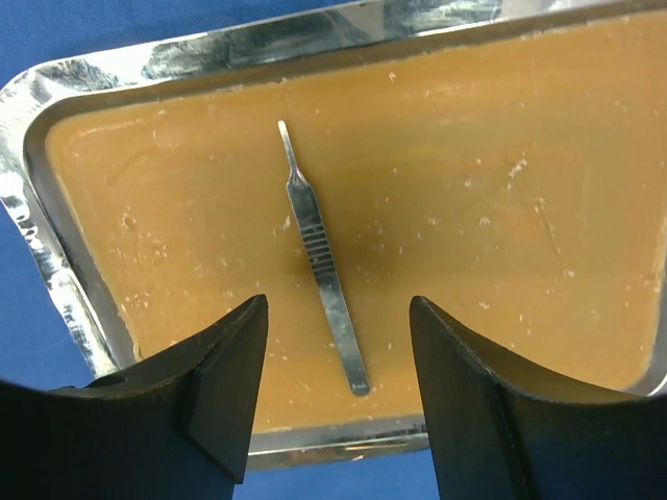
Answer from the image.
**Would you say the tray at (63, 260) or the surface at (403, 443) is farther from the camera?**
the surface at (403, 443)

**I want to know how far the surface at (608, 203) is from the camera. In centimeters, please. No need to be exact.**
approx. 15 cm

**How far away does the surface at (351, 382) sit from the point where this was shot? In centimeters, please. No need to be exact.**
approx. 19 cm

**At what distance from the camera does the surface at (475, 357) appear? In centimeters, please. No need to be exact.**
approx. 9 cm

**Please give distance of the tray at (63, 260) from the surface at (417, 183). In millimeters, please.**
approx. 137 mm

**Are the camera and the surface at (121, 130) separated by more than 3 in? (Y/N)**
Y

